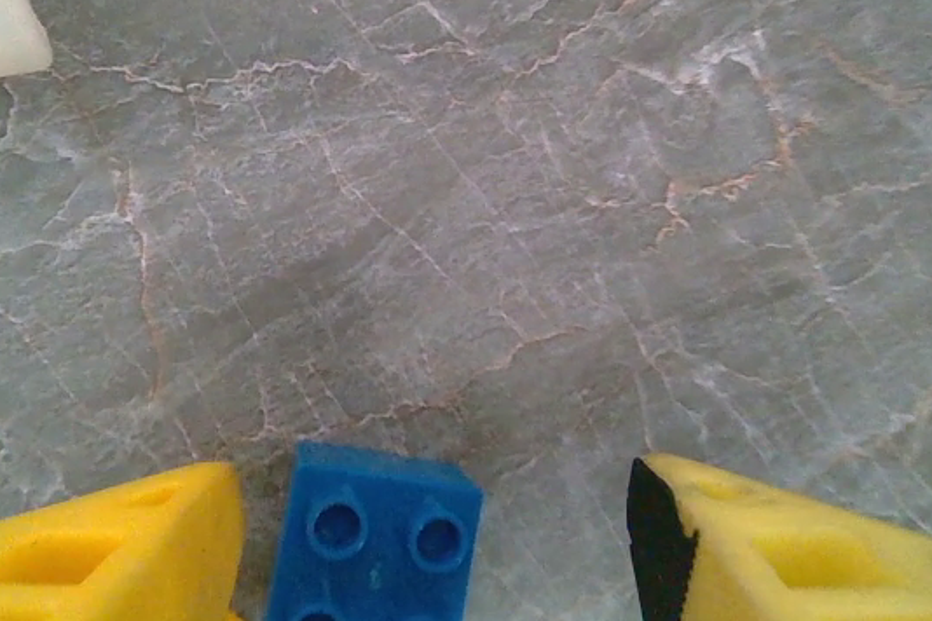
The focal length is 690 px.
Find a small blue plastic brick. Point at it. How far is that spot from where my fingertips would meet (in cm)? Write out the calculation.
Where the fingertips would meet: at (431, 492), depth ≈ 9.4 cm
Small blue plastic brick: at (370, 581), depth ≈ 10.6 cm
Ahead = object depth − fingertip depth = 10.6 − 9.4 = 1.2 cm
Right of the fingertips ≈ -0.9 cm
Down from the fingertips ≈ 1.9 cm
Total distance = √(ahead² + right² + down²) = √(1.2² + (-0.9)² + 1.9²) = 2.4 cm
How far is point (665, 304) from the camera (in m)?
0.144
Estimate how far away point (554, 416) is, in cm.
13.7
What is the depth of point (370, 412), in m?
0.131
